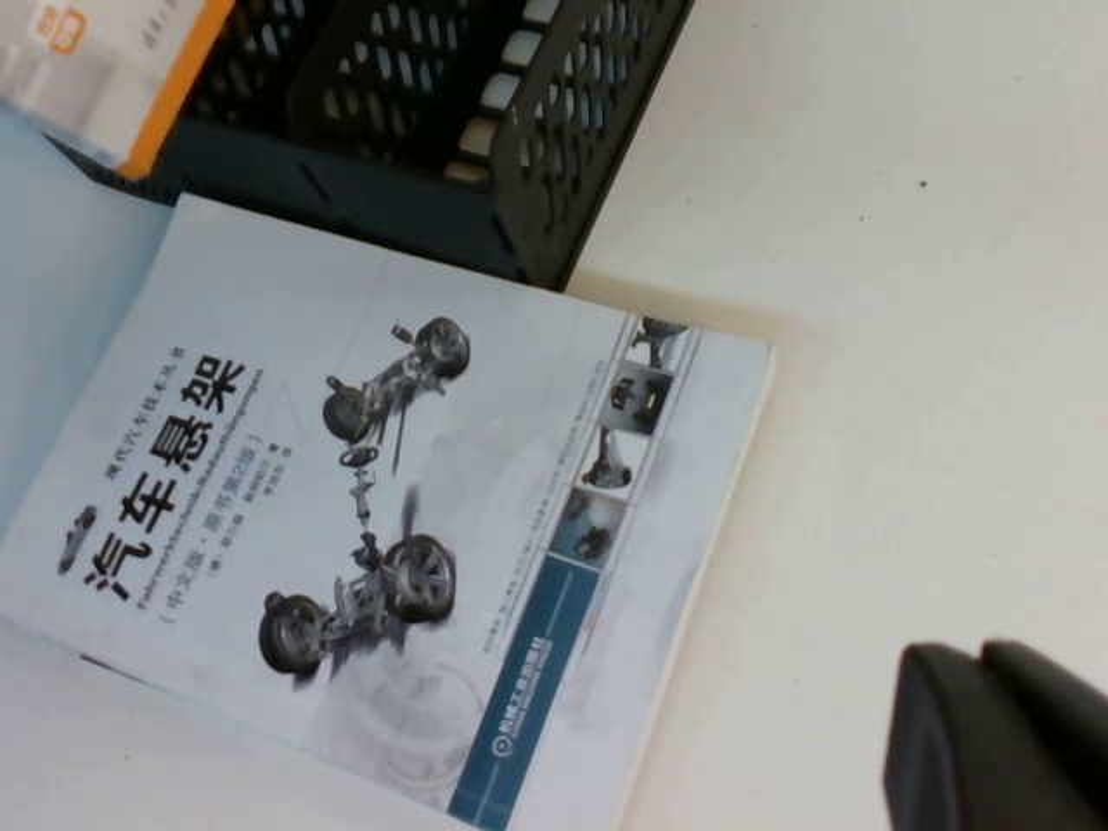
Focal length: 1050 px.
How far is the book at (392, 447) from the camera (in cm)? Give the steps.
Physical span: about 19.4 cm
Edges: (289, 744), (455, 268)
Apparent span = sqrt((455 - 289)^2 + (744 - 268)^2) = 504 px
Depth = focal length * physical span / apparent span = 1050 * 19.4 / 504 = 40.4 cm
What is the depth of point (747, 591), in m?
0.387
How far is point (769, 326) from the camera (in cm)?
42.1
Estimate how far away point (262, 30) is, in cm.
49.7
